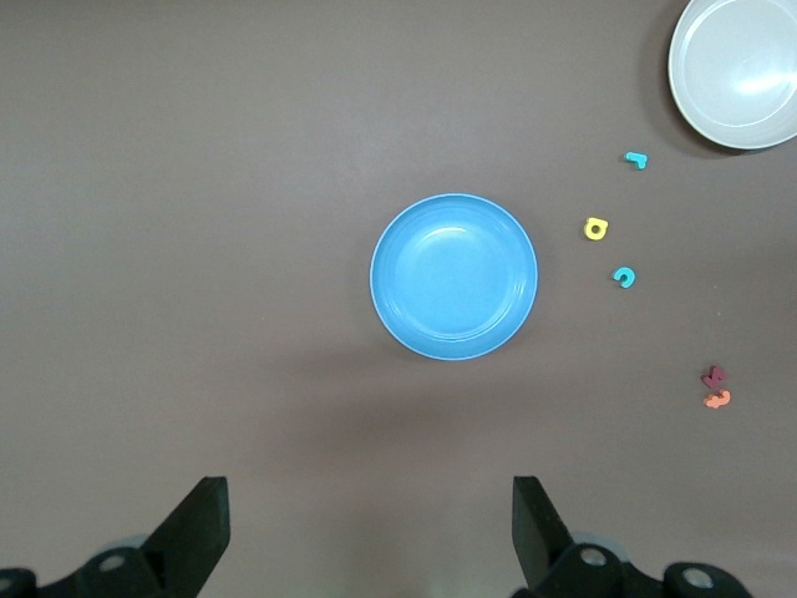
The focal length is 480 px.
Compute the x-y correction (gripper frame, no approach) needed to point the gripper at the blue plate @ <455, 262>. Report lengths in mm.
73 millimeters right, 76 millimeters up

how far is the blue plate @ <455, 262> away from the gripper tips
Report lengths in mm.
439 millimeters

